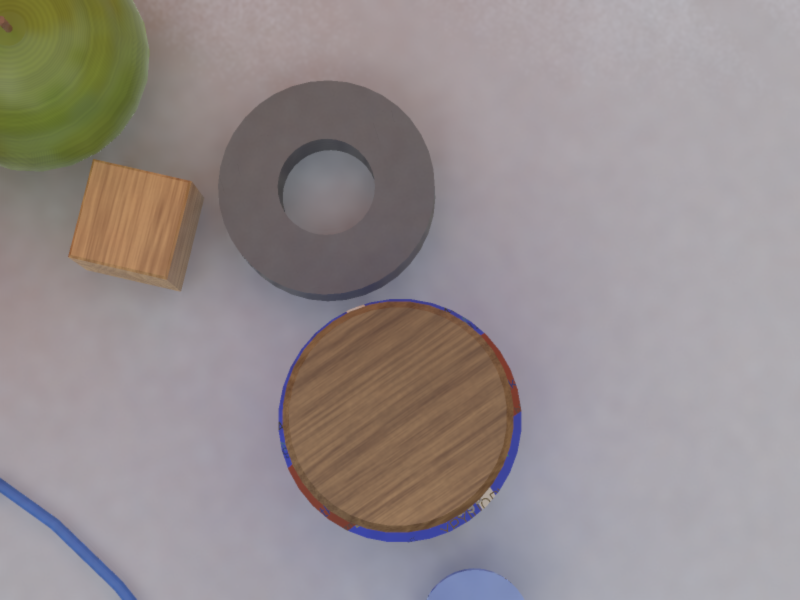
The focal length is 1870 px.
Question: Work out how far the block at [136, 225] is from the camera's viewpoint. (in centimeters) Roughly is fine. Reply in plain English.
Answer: Estimated at 60 cm.

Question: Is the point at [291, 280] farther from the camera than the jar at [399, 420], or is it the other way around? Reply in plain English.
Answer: I think the point at [291, 280].

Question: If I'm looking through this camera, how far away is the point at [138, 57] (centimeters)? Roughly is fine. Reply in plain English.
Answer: Close to 60 cm.

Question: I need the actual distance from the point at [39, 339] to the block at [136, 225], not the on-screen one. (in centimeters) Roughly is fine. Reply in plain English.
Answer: About 6 cm apart.

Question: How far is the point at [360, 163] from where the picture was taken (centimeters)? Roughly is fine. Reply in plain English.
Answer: I'd say 63 cm.

